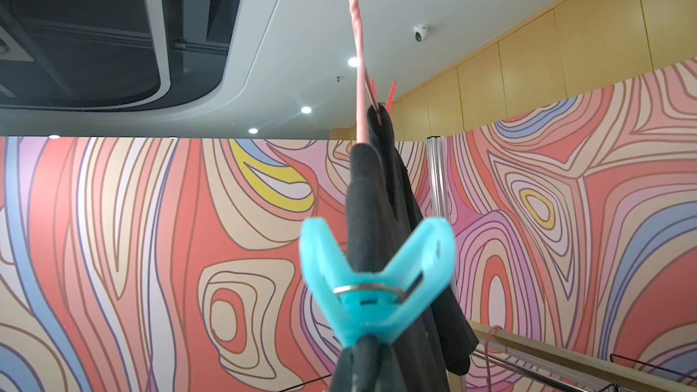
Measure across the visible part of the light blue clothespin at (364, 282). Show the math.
Actual size ≈ 3.4 cm
Edge pixels: (306, 282), (449, 282)
Size in the image = 449 − 306 = 143 px
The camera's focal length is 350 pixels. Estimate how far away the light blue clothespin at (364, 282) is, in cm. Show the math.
Depth = focal length × actual size / size in the image = 350 × 3.4 / 143 = 8.3 cm
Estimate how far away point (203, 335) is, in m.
0.71
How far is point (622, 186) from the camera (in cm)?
62.7
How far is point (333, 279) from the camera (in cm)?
8.1
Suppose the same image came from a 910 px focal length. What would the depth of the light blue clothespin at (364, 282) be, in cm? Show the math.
Depth = focal length × actual size / size in the image = 910 × 3.4 / 143 = 21.6 cm
